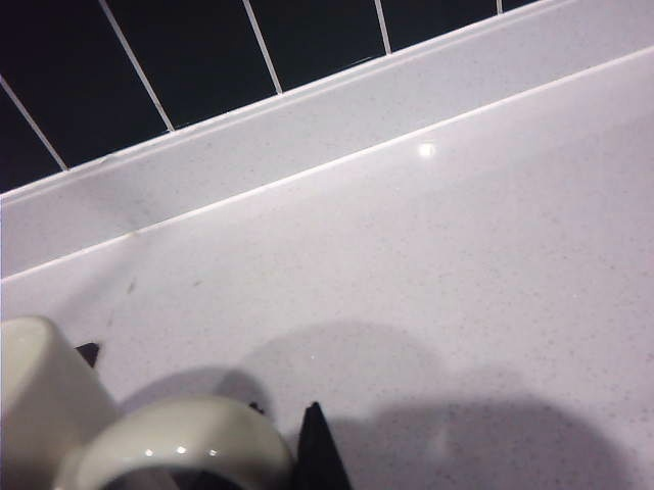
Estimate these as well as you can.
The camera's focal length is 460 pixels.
I'd like to know how much farther the surface at (258, 166) is than the surface at (89, 314) from where the camera is. I need it in inches.

~2.0 inches.

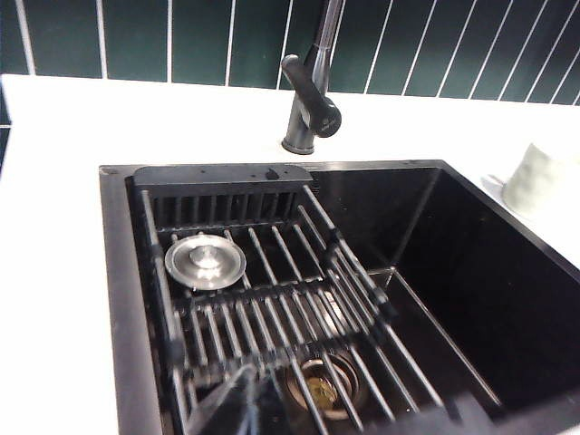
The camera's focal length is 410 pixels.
I'd like to know how much farther the surface at (448, 82) is than the surface at (388, 180) from where the camera is. I need it in inches.

~4.8 inches.

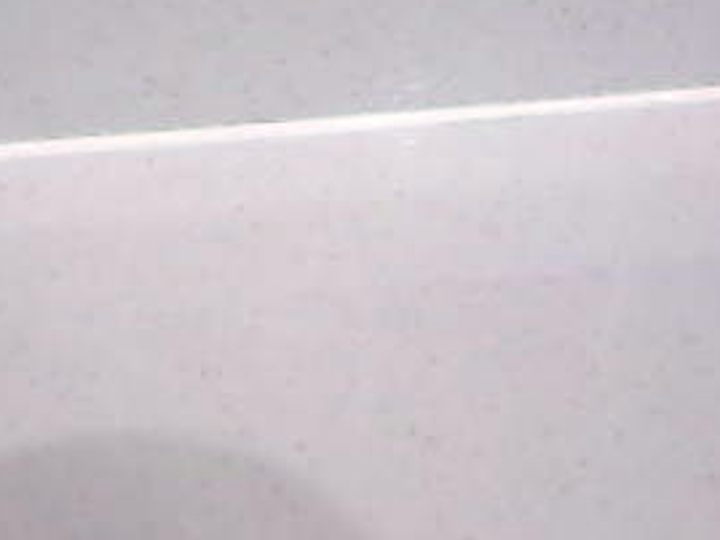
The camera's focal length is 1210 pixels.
I'd like to know how much farther the surface at (517, 378) is than the surface at (571, 538) from where the camera is. I need it in inches.

~1.2 inches.

